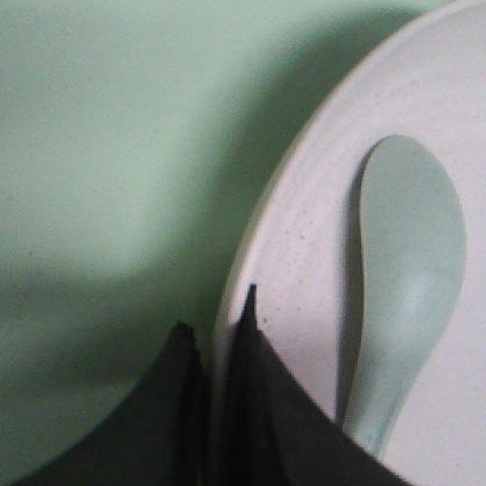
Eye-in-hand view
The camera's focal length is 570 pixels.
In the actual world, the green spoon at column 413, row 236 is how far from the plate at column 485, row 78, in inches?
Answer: 2.4
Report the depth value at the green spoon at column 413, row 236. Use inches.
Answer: 6.2
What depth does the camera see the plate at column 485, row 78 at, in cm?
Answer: 17.9
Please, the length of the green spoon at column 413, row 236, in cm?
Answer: 7.7
